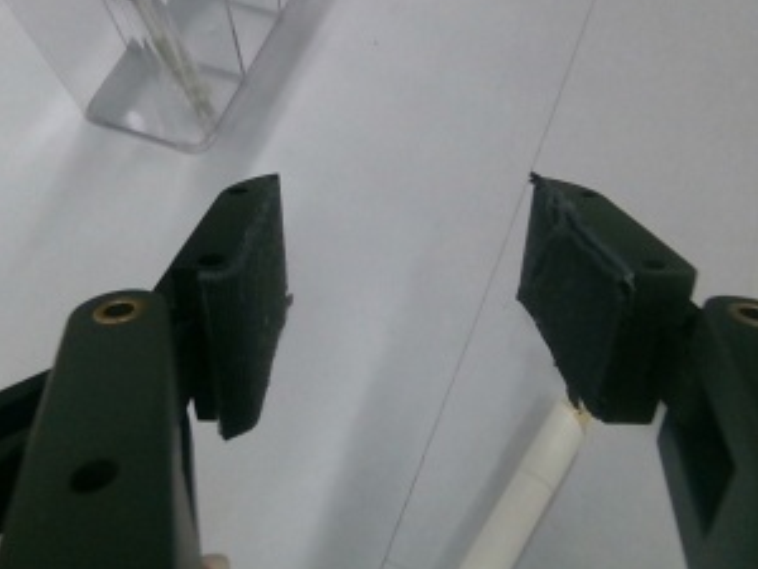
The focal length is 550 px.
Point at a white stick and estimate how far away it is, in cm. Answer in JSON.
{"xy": [509, 529], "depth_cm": 16.9}
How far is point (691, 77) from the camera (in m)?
0.250
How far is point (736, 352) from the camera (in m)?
0.070
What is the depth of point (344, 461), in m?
0.181
